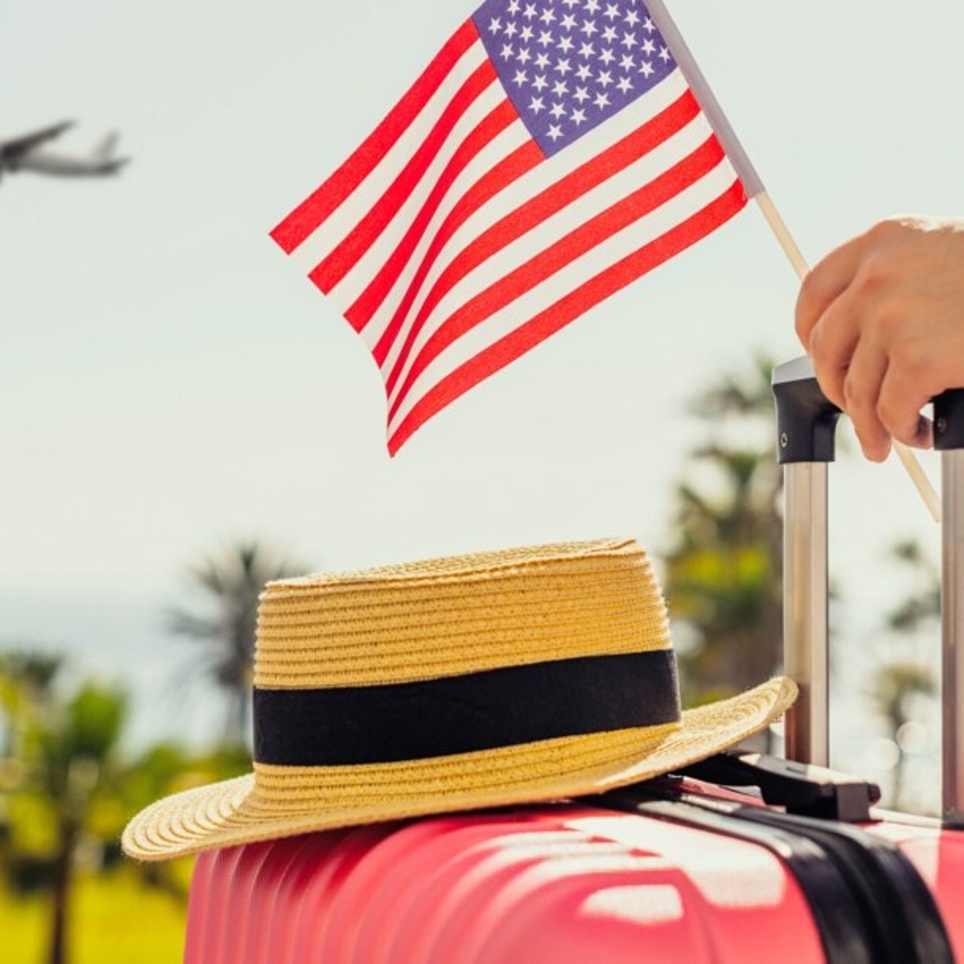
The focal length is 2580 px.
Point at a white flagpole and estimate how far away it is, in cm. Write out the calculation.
Location: (802, 274)
Endpoints: (760, 192), (937, 520)
Size in the image = √((937 - 760)² + (520 - 192)²) = 373 px
Actual size ≈ 20.7 cm
Depth = focal length · actual size / size in the image = 2580 · 20.7 / 373 = 143.2 cm
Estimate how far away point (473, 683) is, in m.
1.18
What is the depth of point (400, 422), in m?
1.56
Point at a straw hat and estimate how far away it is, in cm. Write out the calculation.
Location: (455, 696)
Endpoints: (124, 833), (787, 681)
Size in the image = √((787 - 124)² + (833 - 681)²) = 680 px
Actual size ≈ 31.6 cm
Depth = focal length · actual size / size in the image = 2580 · 31.6 / 680 = 119.9 cm
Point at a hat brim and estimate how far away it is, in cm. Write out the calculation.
Location: (454, 781)
Endpoints: (122, 843), (795, 696)
Size in the image = √((795 - 122)² + (843 - 696)²) = 689 px
Actual size ≈ 31.7 cm
Depth = focal length · actual size / size in the image = 2580 · 31.7 / 689 = 118.7 cm
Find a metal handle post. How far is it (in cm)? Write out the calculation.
Location: (805, 553)
Endpoints: (805, 357), (811, 762)
Size in the image = √((811 - 805)² + (762 - 357)²) = 405 px
Actual size ≈ 19.8 cm
Depth = focal length · actual size / size in the image = 2580 · 19.8 / 405 = 126.1 cm
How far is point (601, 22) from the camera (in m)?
1.63
